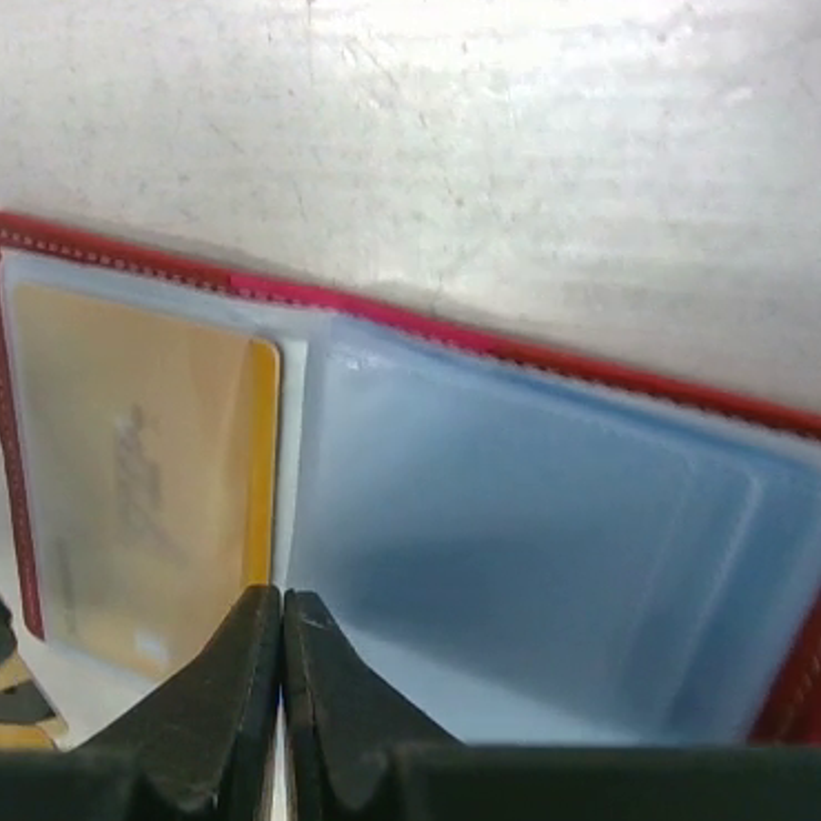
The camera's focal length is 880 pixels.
Operator: If the photo were flipped upside down, which of the gold card at (x=147, y=411) or the wallet would end up nearer the bottom edge? Answer in JSON.
Robot: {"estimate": "the gold card"}
Operator: With pixel x increasing to the right, is the gold card at (x=147, y=411)'s x-coordinate minus the image centre's x positive or negative? Answer in JSON.
Robot: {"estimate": "negative"}
Operator: If a finger tracing straight across the picture must touch the gold card at (x=147, y=411) before the wallet, does it start from the right or left? Answer in JSON.
Robot: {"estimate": "left"}
